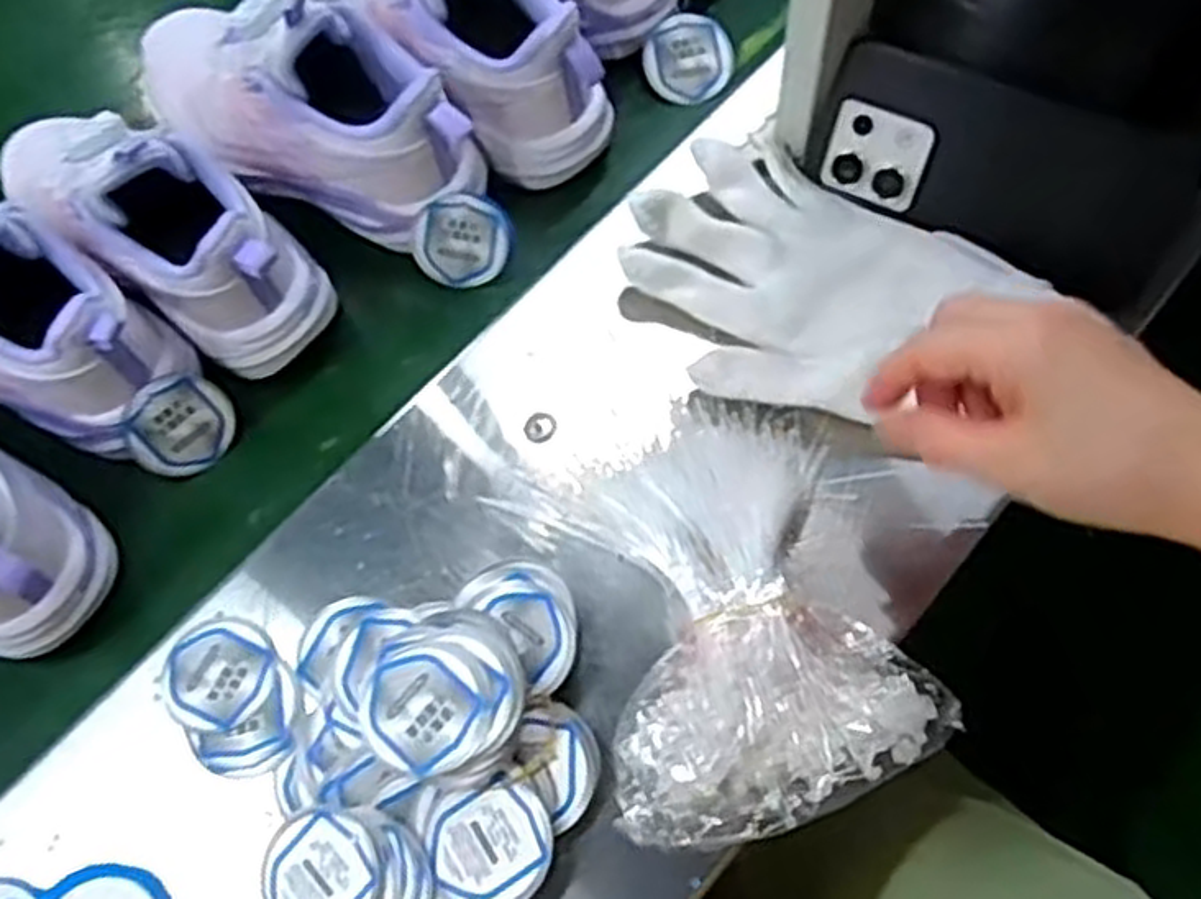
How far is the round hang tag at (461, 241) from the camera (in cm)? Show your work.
Opposite edges: (413, 239), (512, 239)
True span ~ 5.0 cm
Span in pixels = 512 - 413 = 99 px
Focal length ~ 1080 px
Depth = focal length * true span / span in pixels = 1080 * 5.0 / 99 = 54.5 cm
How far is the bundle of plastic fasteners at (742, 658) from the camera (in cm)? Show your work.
Opposite edges: (684, 415), (842, 805)
True span ~ 17.3 cm
Span in pixels = sqrt((842 - 684)**2 + (805 - 415)**2) = 421 px
Depth = focal length * true span / span in pixels = 1080 * 17.3 / 421 = 44.4 cm
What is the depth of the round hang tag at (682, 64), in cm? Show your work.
Opposite edges: (686, 12), (686, 106)
True span ~ 5.3 cm
Span in pixels = 106 - 12 = 94 px
Depth = focal length * true span / span in pixels = 1080 * 5.3 / 94 = 60.9 cm
